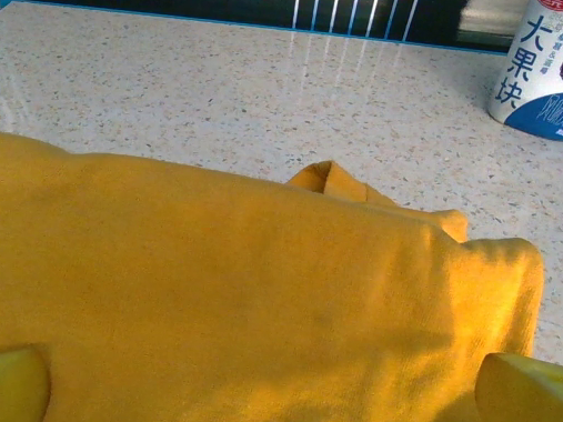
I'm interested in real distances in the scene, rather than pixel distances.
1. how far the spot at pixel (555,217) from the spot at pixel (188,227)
Approx. 239 millimeters
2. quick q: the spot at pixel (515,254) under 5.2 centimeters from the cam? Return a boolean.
False
